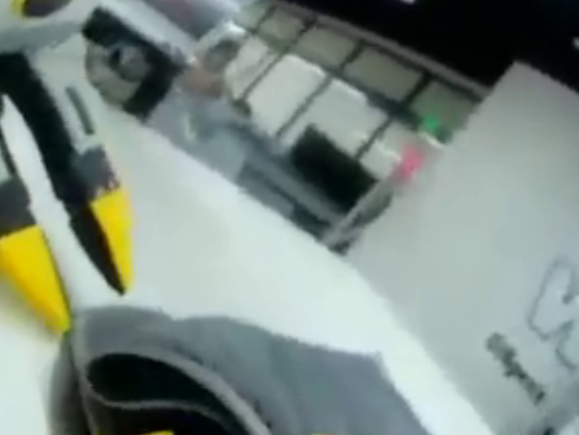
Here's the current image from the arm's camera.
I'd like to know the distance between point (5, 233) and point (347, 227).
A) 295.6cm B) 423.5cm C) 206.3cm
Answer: A) 295.6cm
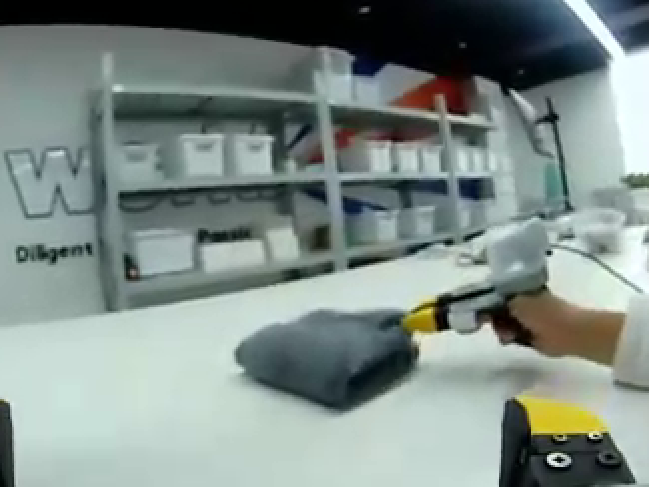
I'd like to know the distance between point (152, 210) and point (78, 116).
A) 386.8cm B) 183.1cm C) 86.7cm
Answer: C) 86.7cm
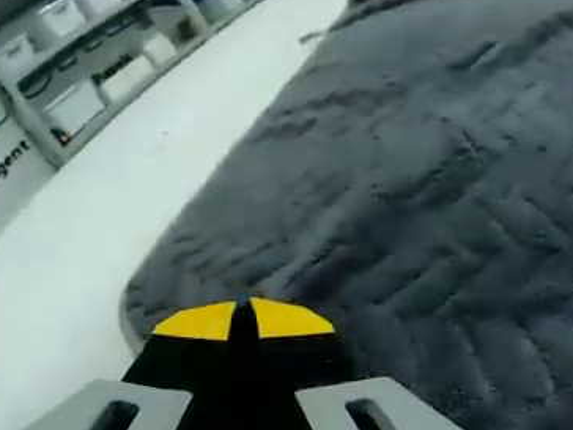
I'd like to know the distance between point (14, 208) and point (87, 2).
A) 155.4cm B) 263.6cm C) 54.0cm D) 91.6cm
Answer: A) 155.4cm
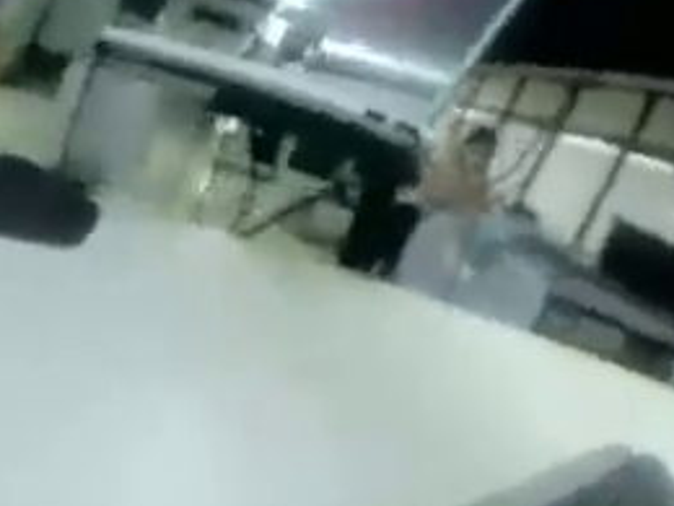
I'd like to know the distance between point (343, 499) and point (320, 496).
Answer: 0.9cm
